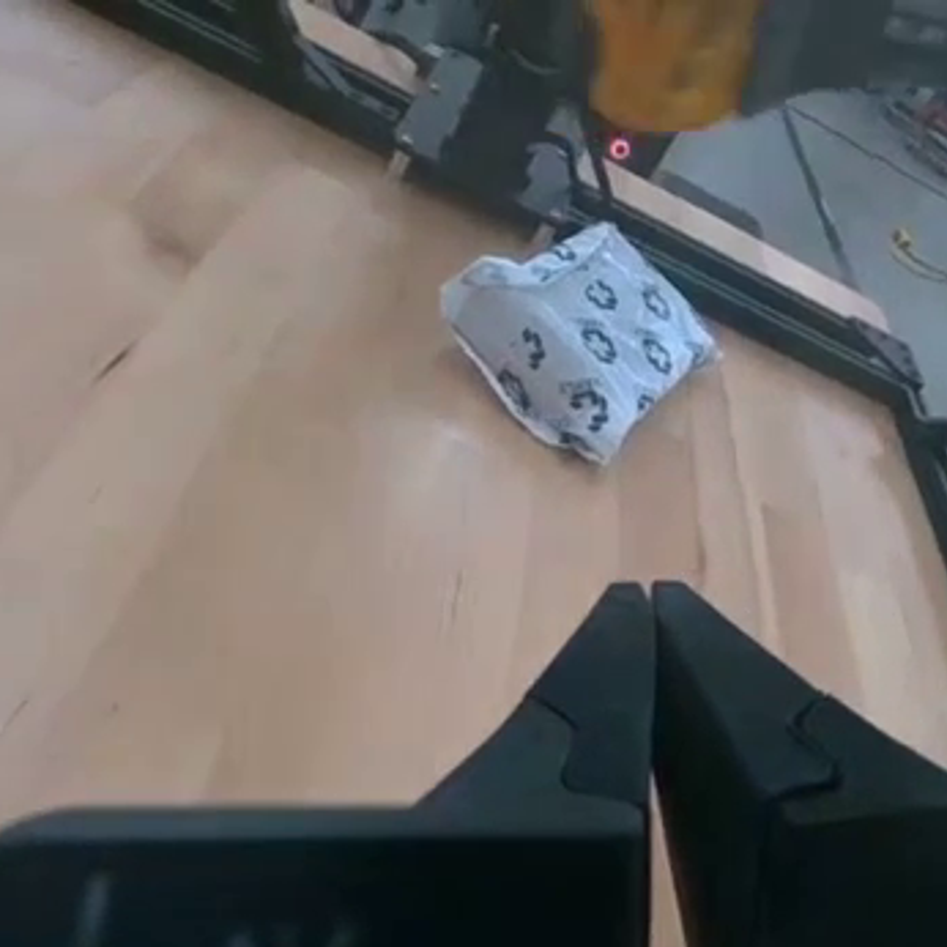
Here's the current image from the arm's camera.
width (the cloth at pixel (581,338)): 10.9 cm.
